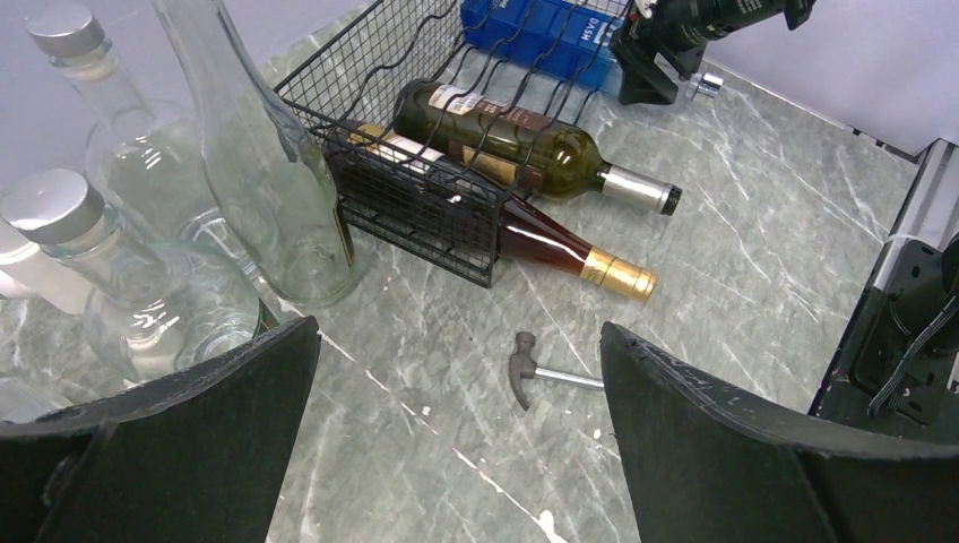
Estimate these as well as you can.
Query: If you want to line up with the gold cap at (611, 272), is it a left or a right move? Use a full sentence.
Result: In this image, the gold cap at (611, 272) sits on the gripper's right.
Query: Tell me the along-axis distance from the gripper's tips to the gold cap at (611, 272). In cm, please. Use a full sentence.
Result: The forward distance from the fingertips along the gripper's axis to the gold cap at (611, 272) is 18.8 centimetres.
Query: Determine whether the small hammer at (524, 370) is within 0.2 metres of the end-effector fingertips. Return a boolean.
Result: false
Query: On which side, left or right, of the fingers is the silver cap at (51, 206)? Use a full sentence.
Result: The lateral correction needed for the silver cap at (51, 206) is to the left.
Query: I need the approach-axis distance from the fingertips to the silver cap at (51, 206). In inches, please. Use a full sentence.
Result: The forward offset of the silver cap at (51, 206) from the gripper's fingertips along the gripper's pointing direction is 2.6 inches.
